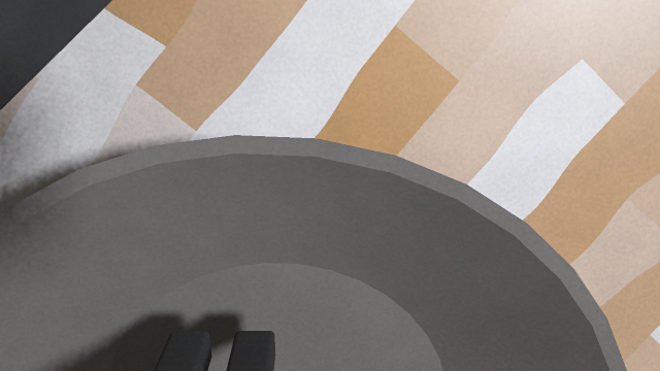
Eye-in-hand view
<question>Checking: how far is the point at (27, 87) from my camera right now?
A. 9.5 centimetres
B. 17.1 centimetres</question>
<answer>A.</answer>
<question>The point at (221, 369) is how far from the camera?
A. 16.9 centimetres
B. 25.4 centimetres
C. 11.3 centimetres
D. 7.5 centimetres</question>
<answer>C.</answer>
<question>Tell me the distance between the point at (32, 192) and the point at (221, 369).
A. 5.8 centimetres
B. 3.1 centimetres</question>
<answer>A.</answer>
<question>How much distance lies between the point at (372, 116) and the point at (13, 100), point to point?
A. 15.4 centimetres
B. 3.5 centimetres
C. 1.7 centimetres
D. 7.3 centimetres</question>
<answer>D.</answer>
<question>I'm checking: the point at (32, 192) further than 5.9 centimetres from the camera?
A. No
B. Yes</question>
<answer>B.</answer>
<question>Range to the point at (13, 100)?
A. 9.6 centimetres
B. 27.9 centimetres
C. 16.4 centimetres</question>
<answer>A.</answer>
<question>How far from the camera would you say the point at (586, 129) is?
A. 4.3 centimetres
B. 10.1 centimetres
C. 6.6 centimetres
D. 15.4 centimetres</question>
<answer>B.</answer>
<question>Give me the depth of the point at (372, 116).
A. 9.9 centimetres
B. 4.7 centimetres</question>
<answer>A.</answer>
